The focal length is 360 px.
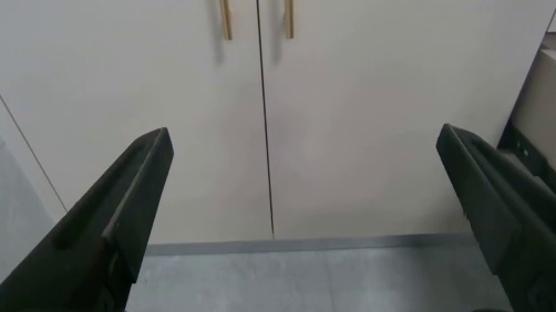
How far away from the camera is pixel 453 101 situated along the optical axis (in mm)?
578

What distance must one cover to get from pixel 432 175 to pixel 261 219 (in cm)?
35.3

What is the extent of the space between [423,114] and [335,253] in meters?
0.45

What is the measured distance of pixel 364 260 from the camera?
0.87 meters

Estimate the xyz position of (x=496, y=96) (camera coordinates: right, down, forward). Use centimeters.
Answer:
(35.4, -9.6, 57.4)

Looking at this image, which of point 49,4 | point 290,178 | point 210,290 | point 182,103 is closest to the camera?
point 49,4

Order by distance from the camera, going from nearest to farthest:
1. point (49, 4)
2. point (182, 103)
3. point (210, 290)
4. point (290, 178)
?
point (49, 4) → point (182, 103) → point (290, 178) → point (210, 290)

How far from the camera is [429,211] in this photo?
0.76m

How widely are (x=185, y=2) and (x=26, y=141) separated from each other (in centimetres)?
36.7

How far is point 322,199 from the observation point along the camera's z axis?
28.45 inches

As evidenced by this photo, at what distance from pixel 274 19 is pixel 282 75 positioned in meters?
0.09

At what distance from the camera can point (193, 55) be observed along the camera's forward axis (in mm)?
514

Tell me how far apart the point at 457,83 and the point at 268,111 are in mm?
302

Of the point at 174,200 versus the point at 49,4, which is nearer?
the point at 49,4

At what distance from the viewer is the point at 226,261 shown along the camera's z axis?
0.89 metres

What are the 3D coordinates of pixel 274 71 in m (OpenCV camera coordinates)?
(-0.007, -0.126, 0.536)

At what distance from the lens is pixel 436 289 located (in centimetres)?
81.0

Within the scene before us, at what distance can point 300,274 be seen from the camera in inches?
33.51

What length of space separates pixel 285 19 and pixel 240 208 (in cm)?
39.9

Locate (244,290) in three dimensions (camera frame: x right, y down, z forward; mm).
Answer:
(-80, 312, 828)

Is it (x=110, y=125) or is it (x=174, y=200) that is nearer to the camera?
(x=110, y=125)

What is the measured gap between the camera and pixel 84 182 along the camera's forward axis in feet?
2.15

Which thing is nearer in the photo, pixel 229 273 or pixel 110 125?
pixel 110 125
